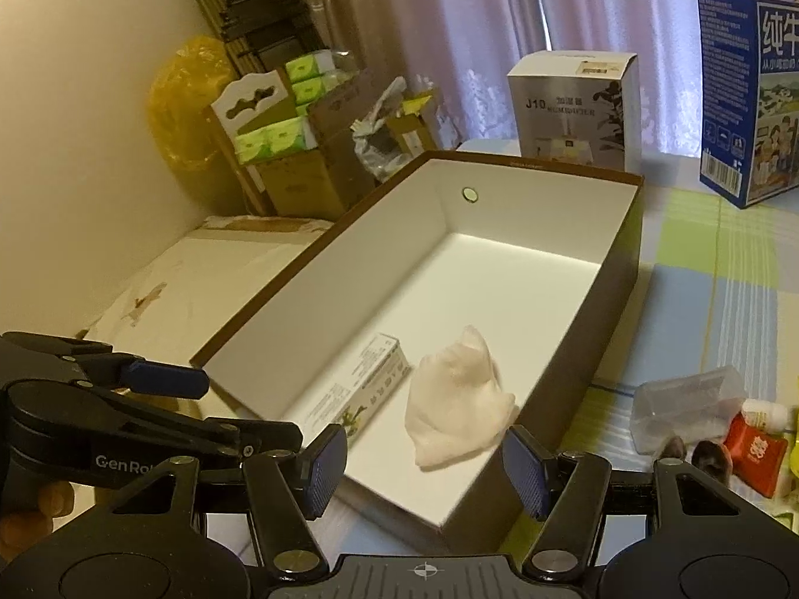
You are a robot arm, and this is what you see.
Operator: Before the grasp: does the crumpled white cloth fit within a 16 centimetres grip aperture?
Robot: Yes
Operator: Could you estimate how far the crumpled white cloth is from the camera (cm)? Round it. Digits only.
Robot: 33
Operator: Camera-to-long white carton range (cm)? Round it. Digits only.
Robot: 36
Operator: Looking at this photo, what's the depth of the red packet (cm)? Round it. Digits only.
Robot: 24
